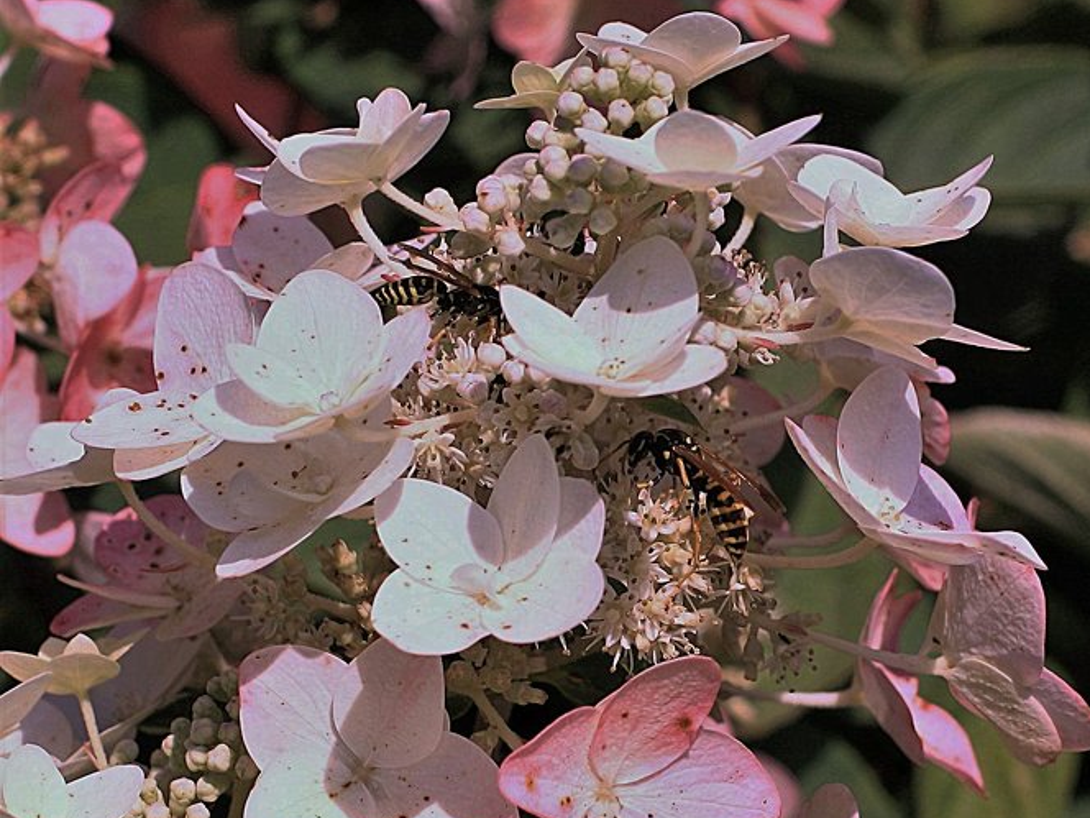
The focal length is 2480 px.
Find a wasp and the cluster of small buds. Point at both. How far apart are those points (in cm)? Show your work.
Wasp: pixel (708, 483), depth ≈ 21.1 cm
Cluster of small buds: pixel (567, 160), depth ≈ 20.6 cm
Difference in the image plane ≈ 2.9 cm
Depth difference = 21.1 - 20.6 = 0.5 cm
Distance = sqrt(difference in the image plane^2 + depth difference^2) = sqrt(2.9^2 + 0.5^2) = 2.9 cm
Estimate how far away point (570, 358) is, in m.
0.198
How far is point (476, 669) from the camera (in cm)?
21.1
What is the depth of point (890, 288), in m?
0.203
